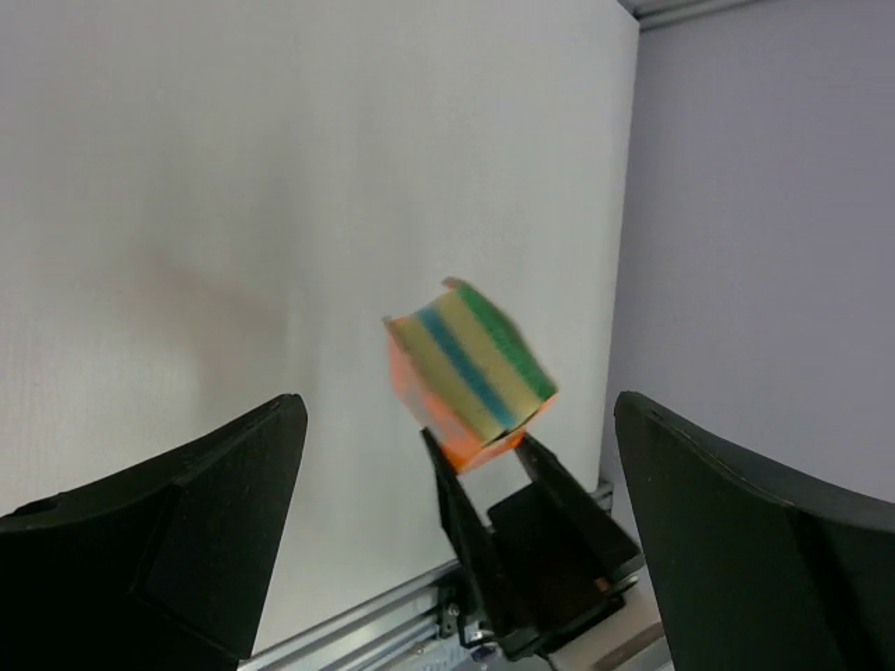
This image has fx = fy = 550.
lateral offset of the Sponge Daddy pack at 467,376 from the gripper fingers? I need it in millimeters.
Right by 4 millimeters

how far is the Sponge Daddy pack at 467,376 in front of gripper along the direction its pointing
I need it in millimeters.
62 millimeters

